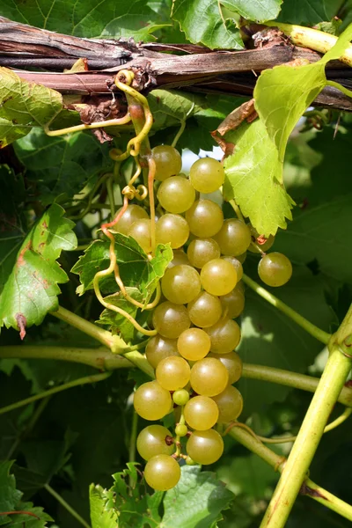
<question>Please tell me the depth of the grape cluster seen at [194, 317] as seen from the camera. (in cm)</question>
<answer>Its depth is about 40.4 centimeters.</answer>
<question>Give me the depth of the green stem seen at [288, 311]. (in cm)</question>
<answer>Roughly 45.1 centimeters from the viewpoint.</answer>
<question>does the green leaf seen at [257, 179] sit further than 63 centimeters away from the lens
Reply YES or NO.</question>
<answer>NO</answer>
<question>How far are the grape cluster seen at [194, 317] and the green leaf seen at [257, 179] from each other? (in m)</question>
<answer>roughly 0.063 meters</answer>
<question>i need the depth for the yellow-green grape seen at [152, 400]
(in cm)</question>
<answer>Close to 40.0 centimeters.</answer>
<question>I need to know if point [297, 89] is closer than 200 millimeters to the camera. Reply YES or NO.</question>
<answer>NO</answer>
